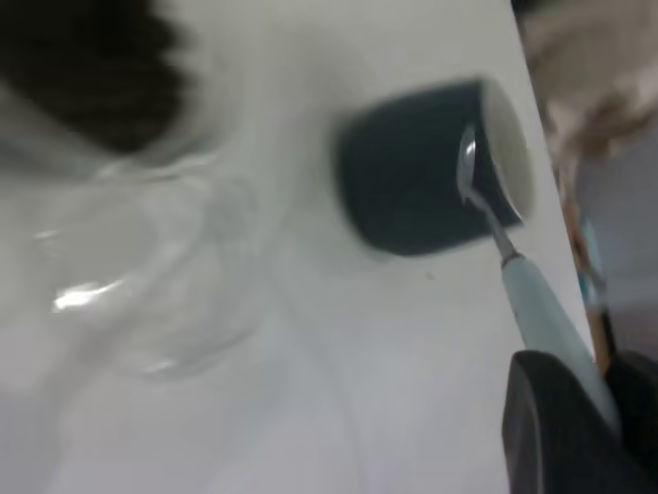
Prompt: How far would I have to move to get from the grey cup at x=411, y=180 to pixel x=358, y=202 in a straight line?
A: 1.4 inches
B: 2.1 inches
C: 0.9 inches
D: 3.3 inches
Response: A: 1.4 inches

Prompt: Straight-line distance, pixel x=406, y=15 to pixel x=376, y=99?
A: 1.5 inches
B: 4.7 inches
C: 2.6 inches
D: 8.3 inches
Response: B: 4.7 inches

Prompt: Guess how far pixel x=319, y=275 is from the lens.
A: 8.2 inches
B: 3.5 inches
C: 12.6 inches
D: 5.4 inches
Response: C: 12.6 inches

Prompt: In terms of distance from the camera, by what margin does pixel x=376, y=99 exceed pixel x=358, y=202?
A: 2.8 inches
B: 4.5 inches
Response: A: 2.8 inches

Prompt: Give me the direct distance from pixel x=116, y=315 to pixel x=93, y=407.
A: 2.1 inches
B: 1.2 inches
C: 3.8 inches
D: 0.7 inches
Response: B: 1.2 inches

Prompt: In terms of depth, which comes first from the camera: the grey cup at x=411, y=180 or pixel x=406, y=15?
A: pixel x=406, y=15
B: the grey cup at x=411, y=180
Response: B: the grey cup at x=411, y=180

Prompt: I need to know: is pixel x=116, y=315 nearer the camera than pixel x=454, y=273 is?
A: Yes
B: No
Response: A: Yes

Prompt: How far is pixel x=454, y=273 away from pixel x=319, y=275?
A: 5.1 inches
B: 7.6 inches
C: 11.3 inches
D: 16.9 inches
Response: B: 7.6 inches

